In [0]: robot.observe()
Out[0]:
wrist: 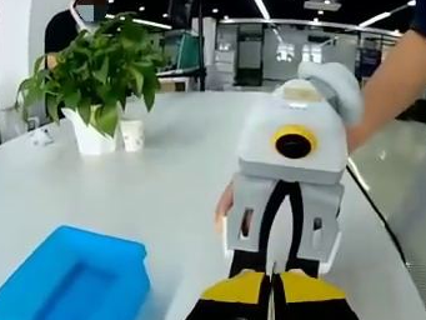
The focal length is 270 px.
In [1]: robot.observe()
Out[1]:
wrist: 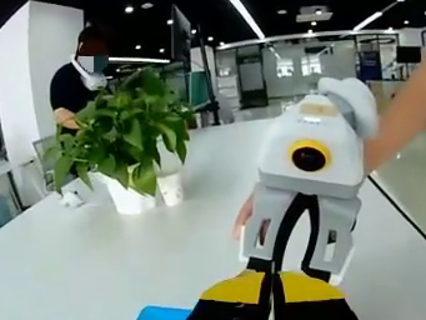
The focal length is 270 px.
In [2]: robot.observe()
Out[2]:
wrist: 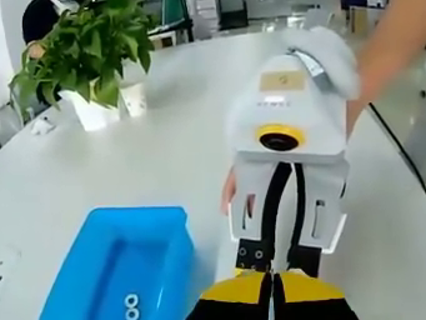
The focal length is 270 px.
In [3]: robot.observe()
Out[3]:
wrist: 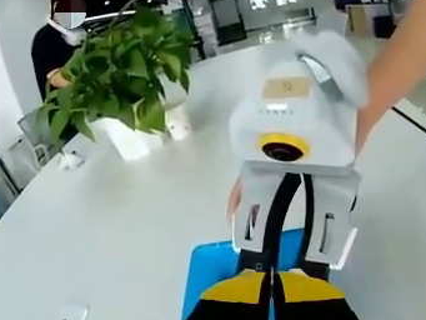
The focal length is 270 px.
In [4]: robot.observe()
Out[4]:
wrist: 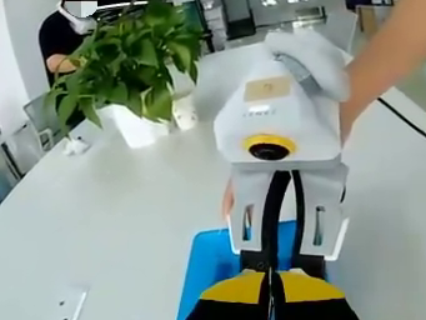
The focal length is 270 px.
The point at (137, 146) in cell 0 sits 656 millimetres from the camera.
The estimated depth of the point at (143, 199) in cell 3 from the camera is 461 millimetres.
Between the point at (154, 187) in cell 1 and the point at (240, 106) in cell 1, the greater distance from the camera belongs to the point at (240, 106) in cell 1.
